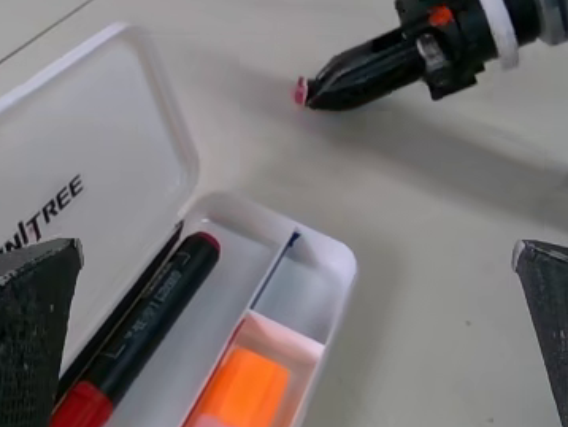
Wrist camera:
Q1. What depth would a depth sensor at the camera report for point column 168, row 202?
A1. Roughly 28.9 cm.

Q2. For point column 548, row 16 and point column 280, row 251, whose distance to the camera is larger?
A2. Point column 548, row 16.

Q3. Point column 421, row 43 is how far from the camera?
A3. Roughly 36.6 cm.

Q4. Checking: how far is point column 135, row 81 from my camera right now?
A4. Roughly 26.8 cm.

